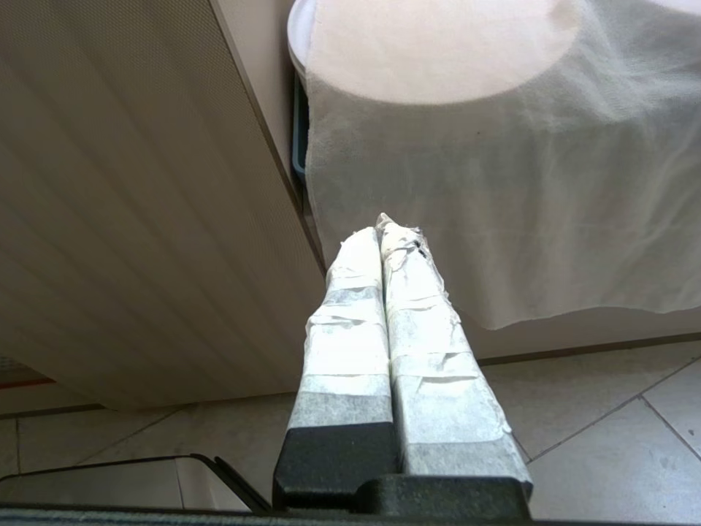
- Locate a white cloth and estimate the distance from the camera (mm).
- (566,182), 371 mm
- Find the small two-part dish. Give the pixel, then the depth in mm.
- Not visible
